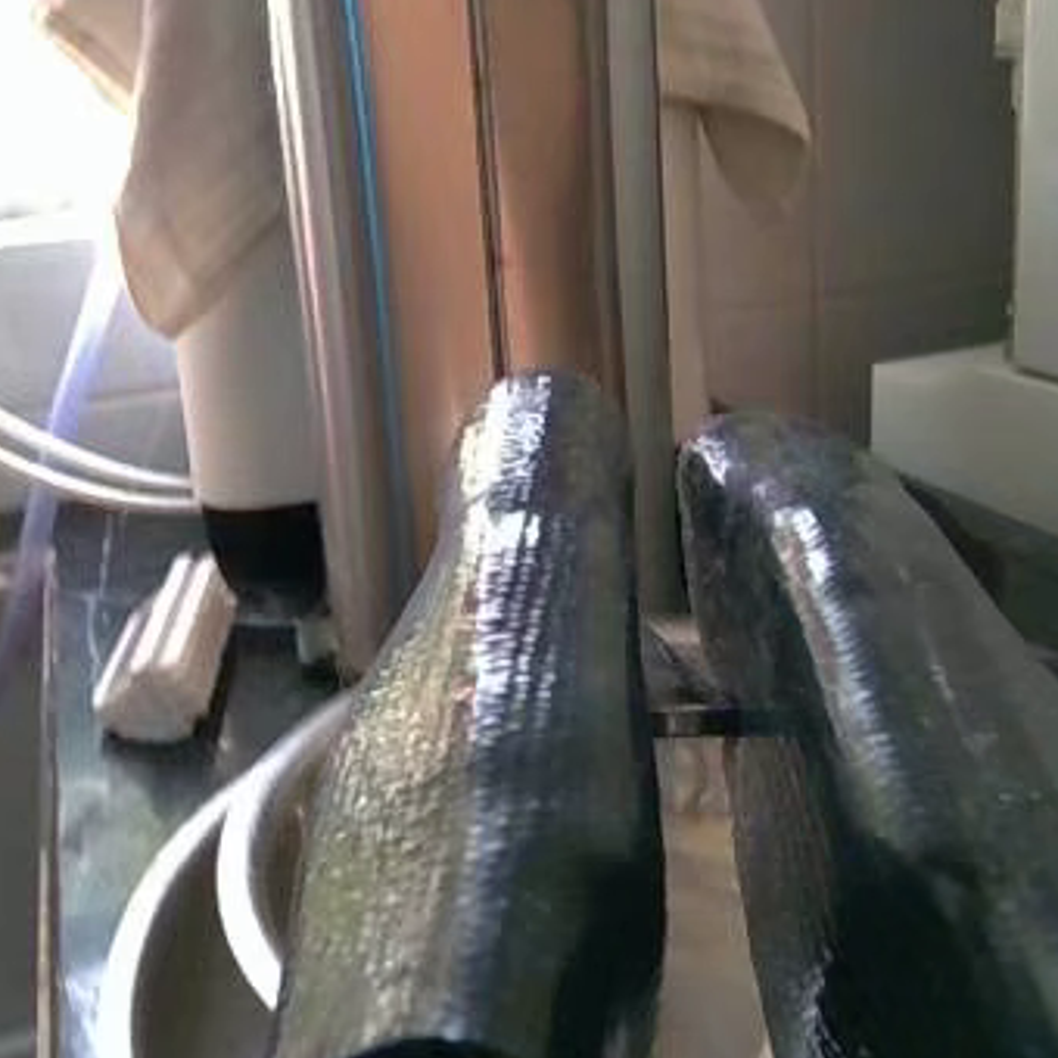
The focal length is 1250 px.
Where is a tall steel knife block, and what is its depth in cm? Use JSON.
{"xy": [465, 7], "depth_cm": 33.9}
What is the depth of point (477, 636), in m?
0.06
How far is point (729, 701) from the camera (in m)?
0.08
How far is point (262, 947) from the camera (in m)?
0.20
